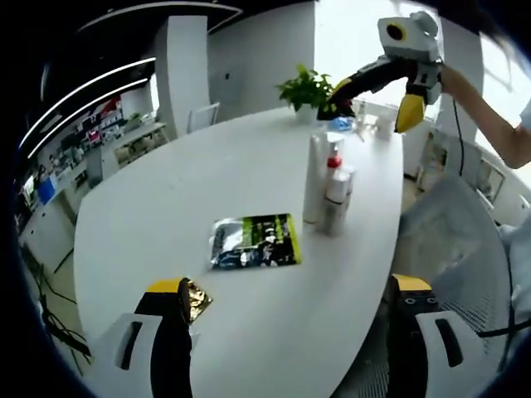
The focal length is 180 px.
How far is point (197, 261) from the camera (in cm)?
26.9
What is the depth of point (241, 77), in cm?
226.6
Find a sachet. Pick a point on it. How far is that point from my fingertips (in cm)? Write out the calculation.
Where the fingertips would meet: at (278, 271), depth ≈ 12.4 cm
Sachet: at (253, 241), depth ≈ 30.3 cm
Ahead = object depth − fingertip depth = 30.3 − 12.4 = 17.9 cm
Right of the fingertips ≈ -4.8 cm
Down from the fingertips ≈ 1.6 cm
Distance = √(ahead² + right² + down²) = √(17.9² + (-4.8)² + 1.6²) = 18.6 cm
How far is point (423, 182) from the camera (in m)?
1.52
